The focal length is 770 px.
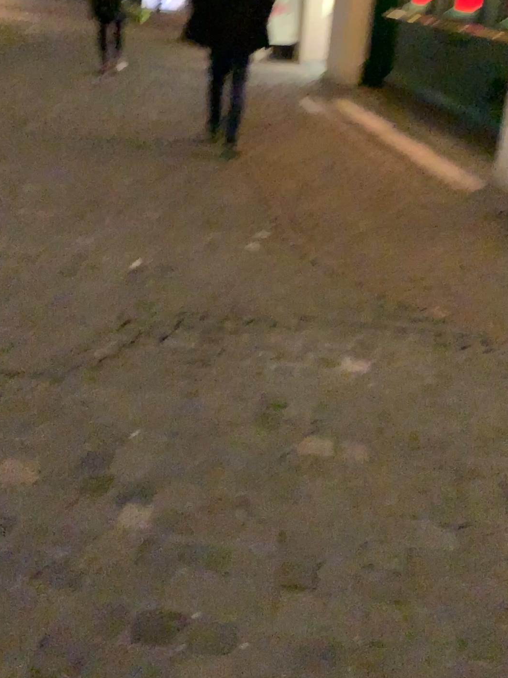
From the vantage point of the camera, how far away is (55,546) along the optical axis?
1747 millimetres

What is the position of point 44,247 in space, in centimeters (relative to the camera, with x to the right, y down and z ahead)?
(-90, -40, 331)

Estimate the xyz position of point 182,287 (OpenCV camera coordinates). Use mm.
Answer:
(-289, -210, 3088)

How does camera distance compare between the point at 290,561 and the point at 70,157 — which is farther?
the point at 70,157

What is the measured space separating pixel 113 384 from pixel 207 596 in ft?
2.93

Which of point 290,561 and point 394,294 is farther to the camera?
point 394,294

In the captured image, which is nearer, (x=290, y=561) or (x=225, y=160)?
(x=290, y=561)

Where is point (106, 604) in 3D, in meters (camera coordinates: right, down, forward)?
(-0.30, 0.54, 1.61)

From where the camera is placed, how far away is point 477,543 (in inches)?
73.7

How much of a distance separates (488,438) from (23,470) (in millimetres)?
1326

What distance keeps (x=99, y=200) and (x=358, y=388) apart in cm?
205

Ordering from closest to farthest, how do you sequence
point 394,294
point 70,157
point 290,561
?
point 290,561, point 394,294, point 70,157

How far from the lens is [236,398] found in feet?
7.77

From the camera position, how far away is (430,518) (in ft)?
6.39

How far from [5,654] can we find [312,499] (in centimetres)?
80

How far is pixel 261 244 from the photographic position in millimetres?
3622

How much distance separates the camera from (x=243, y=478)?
2.02 m

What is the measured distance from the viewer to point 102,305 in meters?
2.86

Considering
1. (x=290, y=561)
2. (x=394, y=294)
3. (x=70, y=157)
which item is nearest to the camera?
(x=290, y=561)

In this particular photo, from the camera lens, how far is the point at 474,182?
4.86m

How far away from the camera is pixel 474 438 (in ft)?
7.50

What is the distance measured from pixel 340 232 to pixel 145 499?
2.26 metres

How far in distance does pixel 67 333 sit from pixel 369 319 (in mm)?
1143
